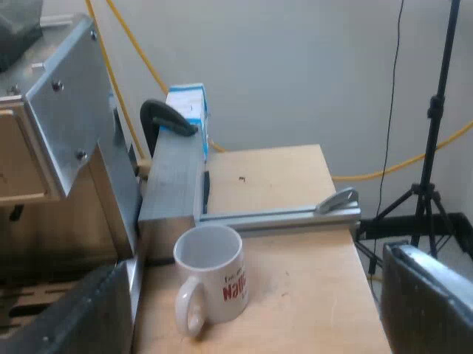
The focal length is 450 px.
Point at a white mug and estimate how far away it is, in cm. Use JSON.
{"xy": [208, 250], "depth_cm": 57.9}
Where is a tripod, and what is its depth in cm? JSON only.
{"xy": [424, 189], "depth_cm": 129.5}
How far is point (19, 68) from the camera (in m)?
0.424
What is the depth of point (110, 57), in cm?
136.4
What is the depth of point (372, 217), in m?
1.737
